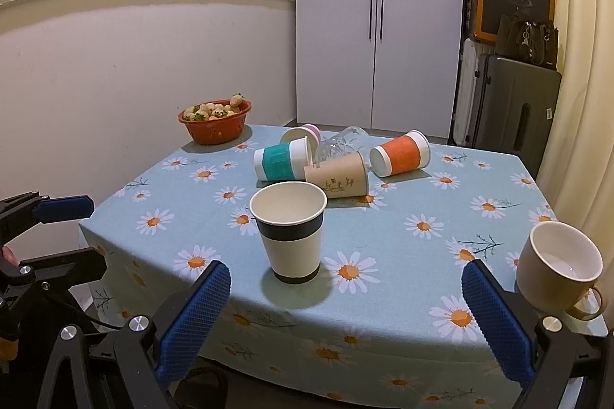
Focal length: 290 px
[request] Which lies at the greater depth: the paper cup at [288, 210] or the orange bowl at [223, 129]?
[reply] The orange bowl.
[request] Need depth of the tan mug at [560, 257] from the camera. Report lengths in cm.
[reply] Approx. 28.0 cm.
